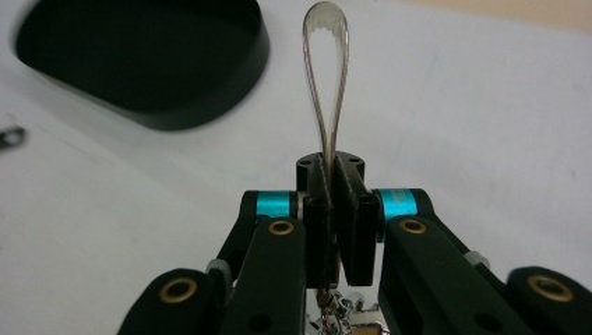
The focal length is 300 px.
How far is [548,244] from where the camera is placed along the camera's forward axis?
0.558 ft

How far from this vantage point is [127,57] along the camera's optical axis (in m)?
0.321

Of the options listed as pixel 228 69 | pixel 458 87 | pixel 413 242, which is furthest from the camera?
pixel 228 69

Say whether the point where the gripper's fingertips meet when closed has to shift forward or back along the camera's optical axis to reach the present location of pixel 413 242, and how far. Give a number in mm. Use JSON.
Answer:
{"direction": "back", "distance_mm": 47}

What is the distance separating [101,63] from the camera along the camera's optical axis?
32.7 cm

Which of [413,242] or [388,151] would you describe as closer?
[413,242]

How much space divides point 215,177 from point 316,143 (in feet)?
0.270

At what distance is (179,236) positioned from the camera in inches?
8.73

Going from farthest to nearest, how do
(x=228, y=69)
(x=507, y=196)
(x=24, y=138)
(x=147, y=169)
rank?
(x=24, y=138), (x=228, y=69), (x=147, y=169), (x=507, y=196)

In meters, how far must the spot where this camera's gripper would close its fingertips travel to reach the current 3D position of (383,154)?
0.116

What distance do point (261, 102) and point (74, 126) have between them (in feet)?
0.633

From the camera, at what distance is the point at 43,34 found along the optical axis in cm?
34.7

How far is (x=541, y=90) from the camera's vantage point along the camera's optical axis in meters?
0.209

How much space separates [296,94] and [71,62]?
0.901 ft

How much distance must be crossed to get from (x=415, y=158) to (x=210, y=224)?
0.501 ft

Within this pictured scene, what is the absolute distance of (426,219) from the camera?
74 mm

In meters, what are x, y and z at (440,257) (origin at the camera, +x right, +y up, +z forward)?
(0.029, -0.018, 0.061)

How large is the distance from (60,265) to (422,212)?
272mm

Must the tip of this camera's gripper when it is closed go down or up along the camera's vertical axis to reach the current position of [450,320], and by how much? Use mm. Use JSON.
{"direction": "down", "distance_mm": 17}

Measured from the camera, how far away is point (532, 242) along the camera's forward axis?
0.172 meters

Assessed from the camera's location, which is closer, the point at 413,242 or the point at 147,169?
the point at 413,242

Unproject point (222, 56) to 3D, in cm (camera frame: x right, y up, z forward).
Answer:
(-7.0, 10.6, 28.9)

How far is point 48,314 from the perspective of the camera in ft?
0.716

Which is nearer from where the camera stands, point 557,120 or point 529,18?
point 557,120

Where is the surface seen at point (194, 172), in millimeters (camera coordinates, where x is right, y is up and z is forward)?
(-81, -4, 243)

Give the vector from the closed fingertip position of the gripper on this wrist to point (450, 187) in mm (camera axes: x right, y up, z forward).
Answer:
(91, -7, 83)

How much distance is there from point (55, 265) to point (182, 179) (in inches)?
4.65
